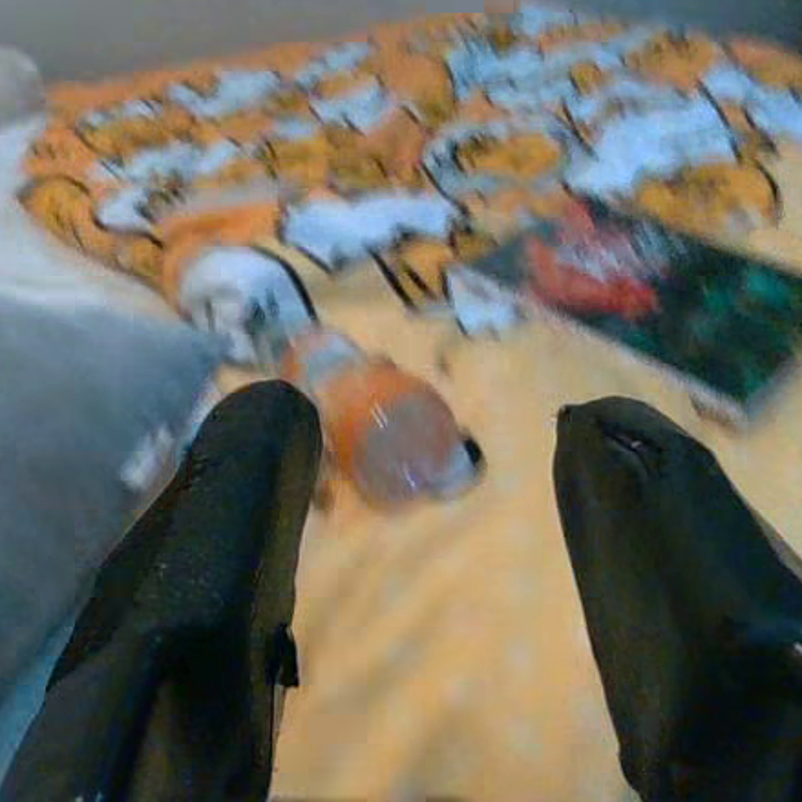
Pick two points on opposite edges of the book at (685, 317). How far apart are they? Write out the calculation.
Real span: about 20.0 cm
Edge pixels: (496, 250), (800, 359)
Span in the image = sqrt((800 - 496)^2 + (359 - 250)^2) = 323 px
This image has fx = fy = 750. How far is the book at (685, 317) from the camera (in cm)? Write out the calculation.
Depth = focal length * real span / span in the image = 750 * 20.0 / 323 = 46.4 cm
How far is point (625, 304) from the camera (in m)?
0.464
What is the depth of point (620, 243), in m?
0.519
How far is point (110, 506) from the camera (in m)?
0.335
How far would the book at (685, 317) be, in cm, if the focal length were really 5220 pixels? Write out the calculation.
Depth = focal length * real span / span in the image = 5220 * 20.0 / 323 = 323.2 cm
